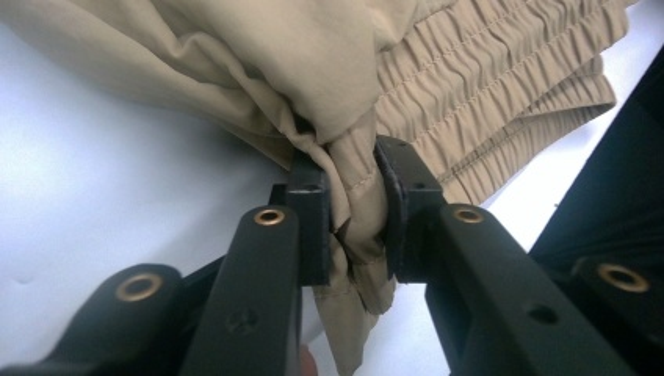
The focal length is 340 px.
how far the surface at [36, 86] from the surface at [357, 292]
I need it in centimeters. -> 12.7
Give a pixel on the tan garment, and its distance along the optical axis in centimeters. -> [470, 63], 15.2 centimeters
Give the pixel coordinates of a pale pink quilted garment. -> No pale pink quilted garment in this image.
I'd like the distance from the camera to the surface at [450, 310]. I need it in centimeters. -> 7.4
